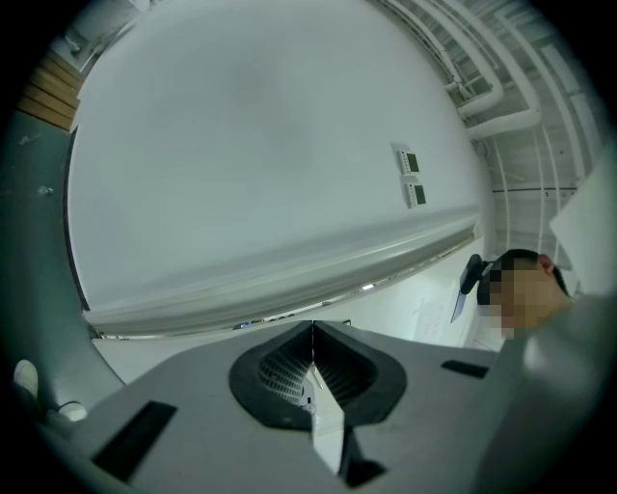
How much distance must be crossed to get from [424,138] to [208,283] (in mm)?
834

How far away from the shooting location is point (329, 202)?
345 millimetres

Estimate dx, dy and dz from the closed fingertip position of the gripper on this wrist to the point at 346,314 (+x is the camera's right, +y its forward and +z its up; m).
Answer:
(0.072, 0.228, -0.118)

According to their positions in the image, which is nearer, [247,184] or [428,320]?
[247,184]

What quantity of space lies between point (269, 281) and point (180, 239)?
25.3cm

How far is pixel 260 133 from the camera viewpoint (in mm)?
295

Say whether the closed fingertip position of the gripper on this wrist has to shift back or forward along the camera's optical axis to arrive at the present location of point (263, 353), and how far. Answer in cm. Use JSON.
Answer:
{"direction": "back", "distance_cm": 5.1}

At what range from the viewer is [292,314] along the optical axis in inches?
12.38

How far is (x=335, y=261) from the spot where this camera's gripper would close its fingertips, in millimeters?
246

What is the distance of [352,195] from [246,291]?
1.165 ft

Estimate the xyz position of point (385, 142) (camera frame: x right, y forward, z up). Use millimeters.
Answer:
(214, 359, 315)

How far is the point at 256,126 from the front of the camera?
0.289 m

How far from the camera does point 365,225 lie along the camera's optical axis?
1.203 feet

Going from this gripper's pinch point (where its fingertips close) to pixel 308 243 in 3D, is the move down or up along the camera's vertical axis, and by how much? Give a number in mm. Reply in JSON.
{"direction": "up", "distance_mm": 59}

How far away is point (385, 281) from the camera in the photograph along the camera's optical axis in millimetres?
362

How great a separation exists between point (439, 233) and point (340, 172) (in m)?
0.399

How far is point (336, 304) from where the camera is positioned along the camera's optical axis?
1.083ft

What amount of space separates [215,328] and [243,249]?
0.217 metres

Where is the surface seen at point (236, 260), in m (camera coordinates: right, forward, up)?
(-0.183, 0.316, -0.036)

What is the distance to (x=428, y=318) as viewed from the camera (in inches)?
16.46

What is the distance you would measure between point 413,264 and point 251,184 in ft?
1.633

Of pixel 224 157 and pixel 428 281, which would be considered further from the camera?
pixel 428 281

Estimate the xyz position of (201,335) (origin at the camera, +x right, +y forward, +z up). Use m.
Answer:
(-0.293, 0.285, -0.234)

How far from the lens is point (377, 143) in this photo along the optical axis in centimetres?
35.4
